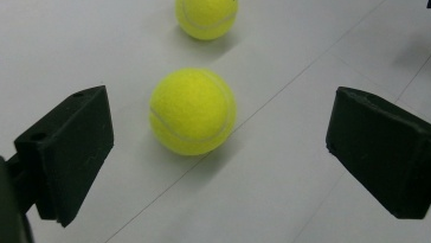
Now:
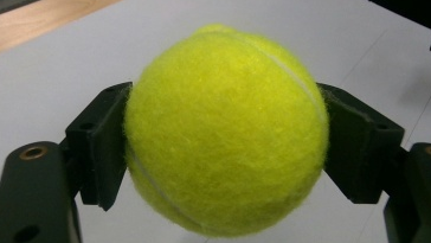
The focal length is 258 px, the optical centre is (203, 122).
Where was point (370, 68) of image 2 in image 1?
[366, 31]
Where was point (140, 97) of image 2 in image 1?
moved
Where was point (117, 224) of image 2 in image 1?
hidden
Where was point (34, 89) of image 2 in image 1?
[27, 32]
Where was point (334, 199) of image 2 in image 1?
[317, 146]
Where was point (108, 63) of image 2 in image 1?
[101, 13]
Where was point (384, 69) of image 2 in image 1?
[381, 33]
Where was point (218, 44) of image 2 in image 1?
moved
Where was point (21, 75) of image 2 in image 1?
[15, 19]
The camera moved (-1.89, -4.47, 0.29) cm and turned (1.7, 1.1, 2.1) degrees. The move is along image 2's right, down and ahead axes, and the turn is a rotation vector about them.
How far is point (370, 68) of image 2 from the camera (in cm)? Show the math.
Match in image 1: (366, 31)
Lens distortion: small
Corrected for the turn = (366, 31) rotated by (-1.7, -1.1, -2.1) degrees = (354, 35)
Parallax in y = 35 - 68 = -33 px
Pixels from centre = 35 - 122 = -87 px
Depth = (focal length * move down - pixels from centre * move ahead) / parallax = (258 * (-4.47) - (-87) * 0.29) / (-33) = (-1153.26 - (-25.23)) / (-33) = -1128.03 / (-33) = 34.2 cm
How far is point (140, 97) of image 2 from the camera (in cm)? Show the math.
Match in image 1: it moved, so can't triangulate
Estimated depth: about 8.6 cm
